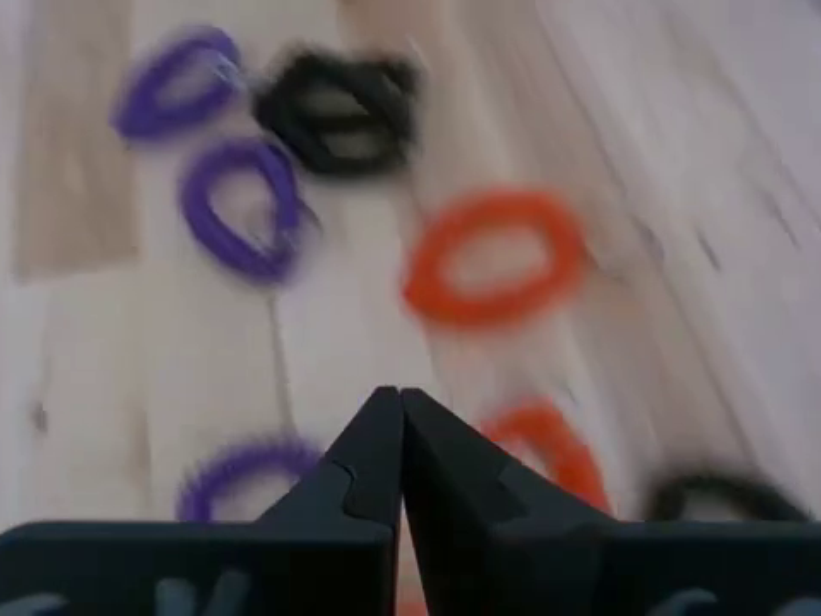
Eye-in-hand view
Operator: To get to the purple spring keychain at <147, 120> in this view, which way must the orange keychain at <498, 211> slide, left or right?
Robot: Left
Operator: What should the robot do to move the orange keychain at <498, 211> to where the black spring keychain at <349, 142> is? Give the distances along the camera's left/right, up/down and forward/back.
Robot: Left 1.9 inches; up 1.1 inches; forward 0.6 inches
Operator: which way vertically in the image should the gripper go to back away from the purple spring keychain at <147, 120>, down or up?
Robot: Down
